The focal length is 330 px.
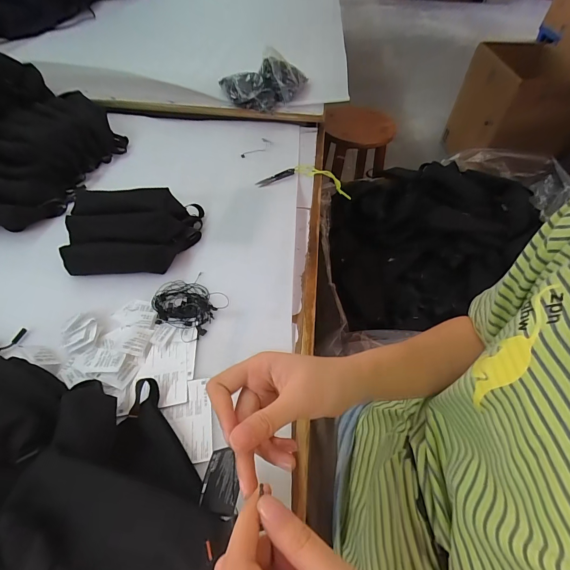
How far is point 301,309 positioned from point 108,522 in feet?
1.12

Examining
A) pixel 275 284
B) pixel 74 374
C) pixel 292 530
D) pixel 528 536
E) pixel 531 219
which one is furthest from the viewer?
pixel 531 219

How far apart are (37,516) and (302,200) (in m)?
0.60

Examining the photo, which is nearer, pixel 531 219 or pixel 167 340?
pixel 167 340

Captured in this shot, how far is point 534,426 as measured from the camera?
206 millimetres

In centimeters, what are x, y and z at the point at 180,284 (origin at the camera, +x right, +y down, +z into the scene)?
(-16.9, 0.0, 52.8)

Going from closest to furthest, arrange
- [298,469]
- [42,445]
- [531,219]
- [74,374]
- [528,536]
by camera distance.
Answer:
[528,536]
[42,445]
[298,469]
[74,374]
[531,219]

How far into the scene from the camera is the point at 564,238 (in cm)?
23.1

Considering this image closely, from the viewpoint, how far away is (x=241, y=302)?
509mm

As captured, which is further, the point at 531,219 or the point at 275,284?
the point at 531,219

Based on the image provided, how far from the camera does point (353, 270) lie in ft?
2.99

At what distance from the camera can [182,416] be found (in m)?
0.40

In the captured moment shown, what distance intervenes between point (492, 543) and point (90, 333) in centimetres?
48.0

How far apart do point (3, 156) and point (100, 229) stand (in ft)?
0.90

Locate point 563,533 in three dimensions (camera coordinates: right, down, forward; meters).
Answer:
(0.152, 0.135, 0.178)

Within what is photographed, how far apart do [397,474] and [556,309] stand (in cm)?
21.1

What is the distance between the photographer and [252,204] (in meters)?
0.66

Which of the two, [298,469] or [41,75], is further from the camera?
[41,75]

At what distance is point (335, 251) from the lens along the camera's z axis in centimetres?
91.3

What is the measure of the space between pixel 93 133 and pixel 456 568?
0.91m

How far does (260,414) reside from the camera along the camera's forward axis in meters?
0.22

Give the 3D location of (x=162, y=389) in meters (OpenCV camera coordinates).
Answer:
(-0.159, 0.135, 0.421)

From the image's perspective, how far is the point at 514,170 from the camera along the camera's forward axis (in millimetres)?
975
